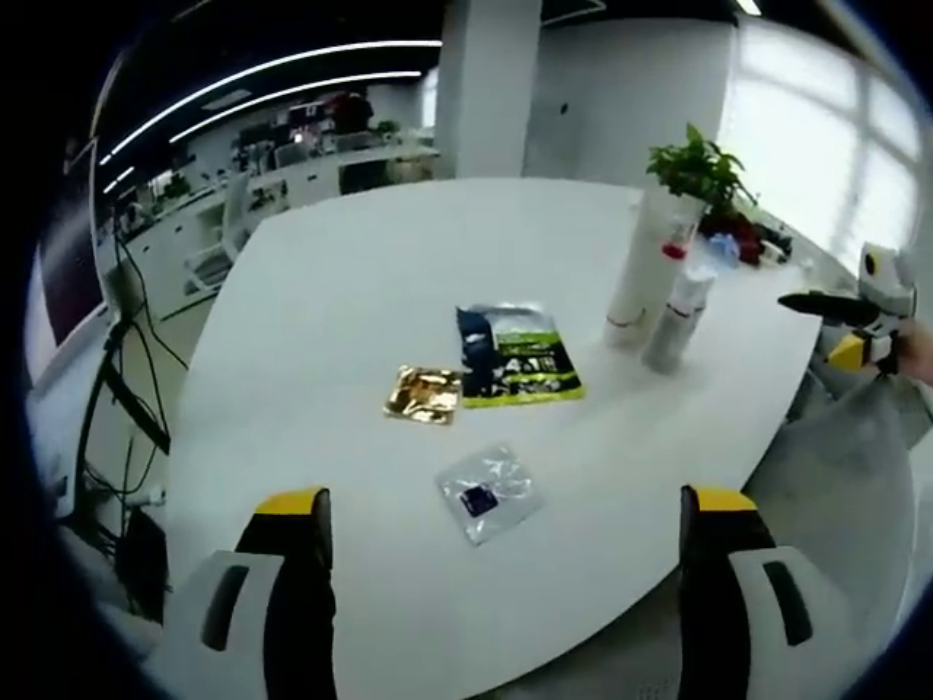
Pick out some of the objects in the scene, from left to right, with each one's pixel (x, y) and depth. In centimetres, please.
1. green potted plant: [387, 129]; 393.7 cm
2. gold foil packet: [420, 394]; 28.1 cm
3. clear plastic packet: [489, 492]; 21.8 cm
4. white cylinder: [643, 288]; 30.6 cm
5. white bottle: [668, 340]; 29.5 cm
6. green potted plant: [700, 169]; 71.7 cm

